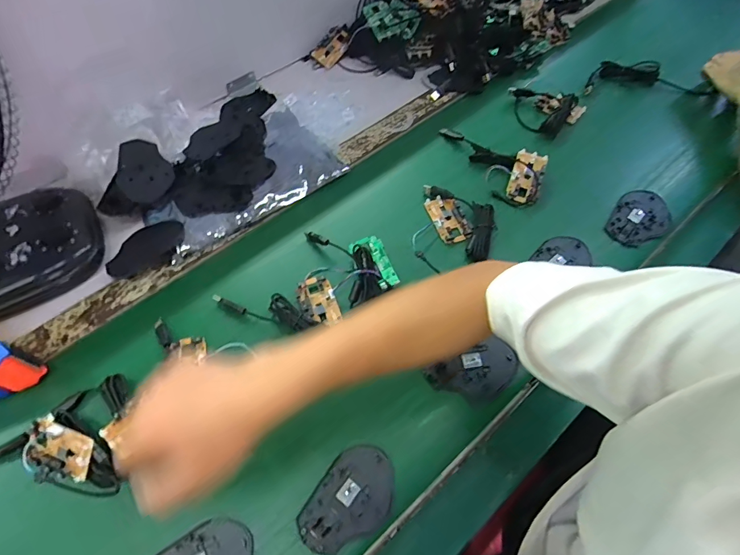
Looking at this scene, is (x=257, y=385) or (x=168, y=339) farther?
(x=168, y=339)

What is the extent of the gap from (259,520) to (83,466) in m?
0.189

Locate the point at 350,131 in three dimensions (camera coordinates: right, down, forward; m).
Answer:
(-0.033, -0.250, 0.724)

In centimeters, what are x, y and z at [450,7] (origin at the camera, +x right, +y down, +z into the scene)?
(15.1, -51.0, 79.5)

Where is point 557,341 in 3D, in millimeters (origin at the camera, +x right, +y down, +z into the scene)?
(139, 48, 313)

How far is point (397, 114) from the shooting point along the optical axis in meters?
0.754

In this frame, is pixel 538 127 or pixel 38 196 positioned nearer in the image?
pixel 38 196

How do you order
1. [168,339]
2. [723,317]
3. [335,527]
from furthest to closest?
[168,339], [335,527], [723,317]

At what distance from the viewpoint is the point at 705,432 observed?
21.5 centimetres

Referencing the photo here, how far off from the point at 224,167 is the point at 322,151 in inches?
6.20

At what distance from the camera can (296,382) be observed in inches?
13.53

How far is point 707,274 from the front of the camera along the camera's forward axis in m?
0.260

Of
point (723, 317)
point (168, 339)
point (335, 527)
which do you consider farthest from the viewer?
point (168, 339)

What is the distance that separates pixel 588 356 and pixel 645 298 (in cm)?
5.4

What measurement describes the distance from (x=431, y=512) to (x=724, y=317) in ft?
1.085

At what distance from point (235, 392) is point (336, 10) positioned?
90.6 cm

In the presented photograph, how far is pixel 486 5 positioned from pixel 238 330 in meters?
0.772

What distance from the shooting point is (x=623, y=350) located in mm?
268

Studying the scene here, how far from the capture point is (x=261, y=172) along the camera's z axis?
674mm

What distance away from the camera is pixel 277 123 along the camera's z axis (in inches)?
28.86

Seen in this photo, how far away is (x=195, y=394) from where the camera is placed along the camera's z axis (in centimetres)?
32.3

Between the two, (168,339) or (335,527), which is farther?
(168,339)

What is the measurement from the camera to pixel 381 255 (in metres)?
0.568
